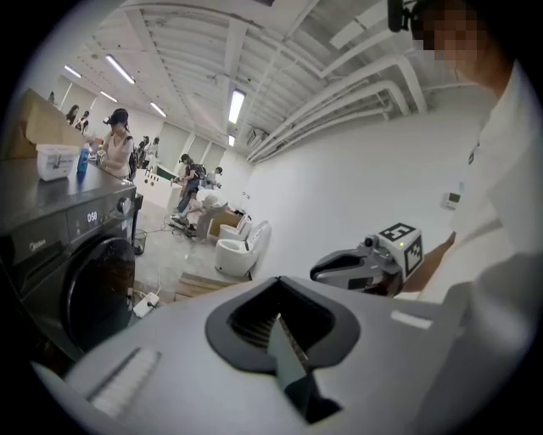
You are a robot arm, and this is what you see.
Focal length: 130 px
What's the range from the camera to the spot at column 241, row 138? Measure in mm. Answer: 3856
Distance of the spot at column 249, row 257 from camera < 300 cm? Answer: yep
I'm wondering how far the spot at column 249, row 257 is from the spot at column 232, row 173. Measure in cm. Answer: 392.9
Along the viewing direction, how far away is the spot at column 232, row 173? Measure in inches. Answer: 188.9
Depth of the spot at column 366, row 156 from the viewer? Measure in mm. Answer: 970
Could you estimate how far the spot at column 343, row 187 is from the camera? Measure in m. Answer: 1.133
